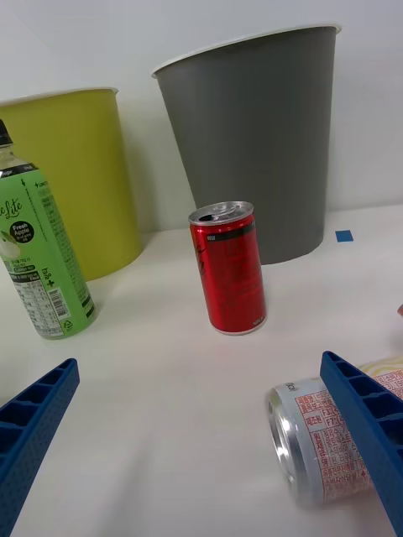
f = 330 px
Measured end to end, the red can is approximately 11.2 centimetres.
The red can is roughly 4.9 centimetres across.
